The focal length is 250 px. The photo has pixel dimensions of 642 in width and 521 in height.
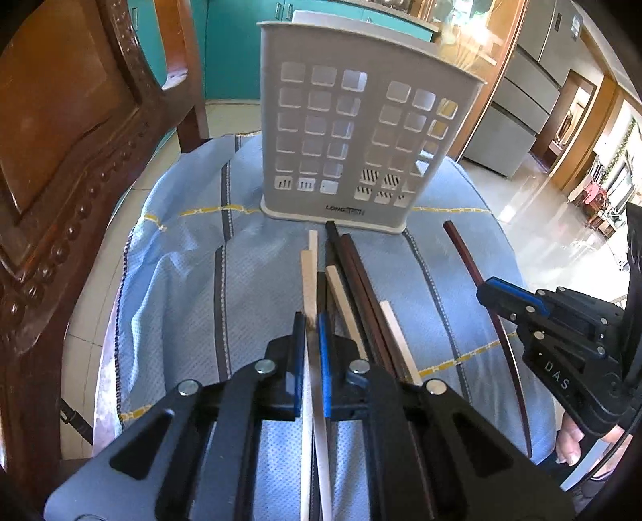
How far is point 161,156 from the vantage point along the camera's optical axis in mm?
920

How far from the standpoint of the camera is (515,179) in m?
1.548

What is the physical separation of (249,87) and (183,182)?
1391mm

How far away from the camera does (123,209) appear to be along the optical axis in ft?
2.393

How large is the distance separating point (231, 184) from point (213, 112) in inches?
51.85

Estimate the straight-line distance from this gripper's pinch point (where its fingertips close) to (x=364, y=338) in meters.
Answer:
0.053

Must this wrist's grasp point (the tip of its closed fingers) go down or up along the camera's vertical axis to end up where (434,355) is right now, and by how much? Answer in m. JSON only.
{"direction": "down", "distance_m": 0.039}

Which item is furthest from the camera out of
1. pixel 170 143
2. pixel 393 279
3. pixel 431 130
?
pixel 170 143

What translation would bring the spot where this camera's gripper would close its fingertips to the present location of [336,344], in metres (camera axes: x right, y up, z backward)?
(0.011, 0.001, 0.036)

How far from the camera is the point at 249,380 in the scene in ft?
0.232

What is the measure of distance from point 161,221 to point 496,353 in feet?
1.030

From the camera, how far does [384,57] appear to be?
0.101 m

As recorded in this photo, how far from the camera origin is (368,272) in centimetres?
19.7

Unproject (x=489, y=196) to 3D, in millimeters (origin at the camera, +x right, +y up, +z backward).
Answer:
(1123, 391, -1226)

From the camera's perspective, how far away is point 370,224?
8.86 inches

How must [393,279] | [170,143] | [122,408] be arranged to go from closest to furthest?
[122,408], [393,279], [170,143]

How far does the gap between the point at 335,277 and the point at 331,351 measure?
9.5cm

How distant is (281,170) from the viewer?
18.2 cm

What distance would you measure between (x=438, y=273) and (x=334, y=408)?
182 mm

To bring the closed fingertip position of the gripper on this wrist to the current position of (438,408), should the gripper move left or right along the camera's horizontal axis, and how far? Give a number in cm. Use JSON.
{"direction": "right", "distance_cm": 3.7}

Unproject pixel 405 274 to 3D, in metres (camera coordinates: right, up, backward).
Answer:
(0.082, -0.013, -0.201)

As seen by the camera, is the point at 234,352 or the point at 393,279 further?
the point at 393,279

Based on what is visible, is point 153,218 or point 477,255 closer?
point 153,218

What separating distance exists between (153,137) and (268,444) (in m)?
0.231

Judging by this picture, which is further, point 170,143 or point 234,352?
point 170,143

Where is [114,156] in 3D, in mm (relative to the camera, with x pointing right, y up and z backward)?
(-128, 67, -114)

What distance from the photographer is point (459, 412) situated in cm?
5.2
